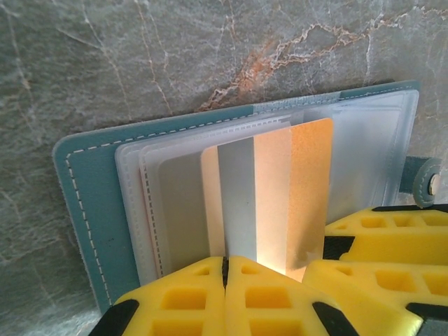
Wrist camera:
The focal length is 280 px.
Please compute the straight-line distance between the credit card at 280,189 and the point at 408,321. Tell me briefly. Straight line: 0.051 metres.
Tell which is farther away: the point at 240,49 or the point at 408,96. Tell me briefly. Looks like the point at 408,96.
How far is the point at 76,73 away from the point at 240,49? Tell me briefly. About 0.047 metres.
